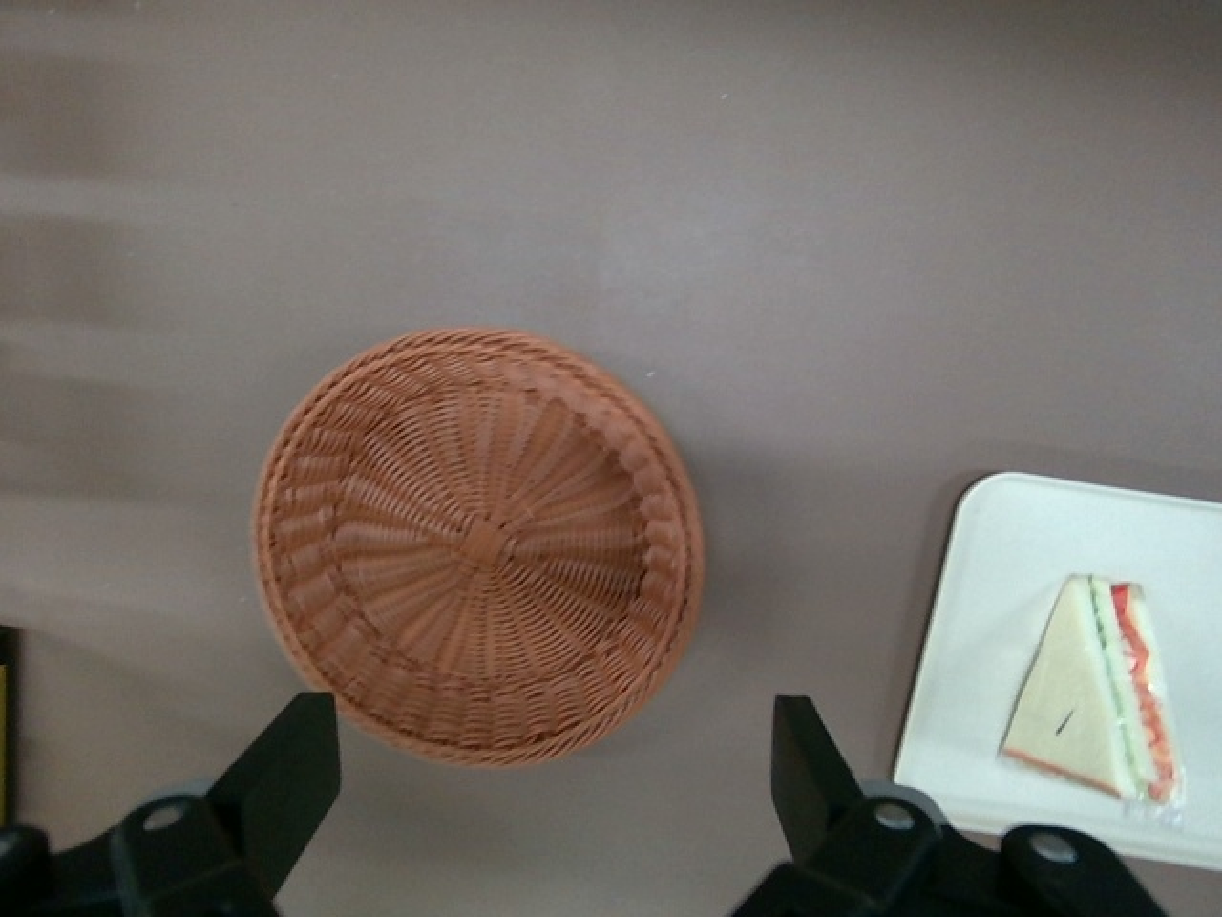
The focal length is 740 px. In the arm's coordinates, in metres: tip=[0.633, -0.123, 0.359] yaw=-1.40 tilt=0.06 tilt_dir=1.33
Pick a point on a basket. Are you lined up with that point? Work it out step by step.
Basket: pixel (478, 545)
Where the gripper would land: (621, 473)
Gap right in the image ≈ -0.100 m
Gap up in the image ≈ -0.050 m
Image right, in the arm's axes = (cos(yaw), sin(yaw)) = (cos(-1.40), sin(-1.40)) = (0.170, -0.985)
Image up, in the arm's axes = (-sin(yaw), cos(yaw)) = (0.985, 0.170)
Move = gap right × image right + gap up × image up = -0.100 × (0.170, -0.985) + (-0.050) × (0.985, 0.170) = (-0.066, 0.090) m
Goal = tip + move = (0.633, -0.123) + (-0.066, 0.090) = (0.567, -0.033) m
Distance to move = √((-0.066)² + 0.090²) = 0.112 m
Lined up (within 0.02 m)? 0.112 ≥ 0.02, so no
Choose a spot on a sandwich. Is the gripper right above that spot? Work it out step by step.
Sandwich: pixel (1096, 692)
Where the gripper would land: (621, 473)
Gap right in the image ≈ 0.299 m
Gap up in the image ≈ -0.134 m
Image right, in the arm's axes = (cos(yaw), sin(yaw)) = (cos(-1.40), sin(-1.40)) = (0.170, -0.985)
Image up, in the arm's axes = (-sin(yaw), cos(yaw)) = (0.985, 0.170)
Move = gap right × image right + gap up × image up = 0.299 × (0.170, -0.985) + (-0.134) × (0.985, 0.170) = (-0.081, -0.317) m
Goal = tip + move = (0.633, -0.123) + (-0.081, -0.317) = (0.552, -0.440) m
Distance to move = √((-0.081)² + (-0.317)²) = 0.327 m
Lined up (within 0.02 m)? 0.327 ≥ 0.02, so no
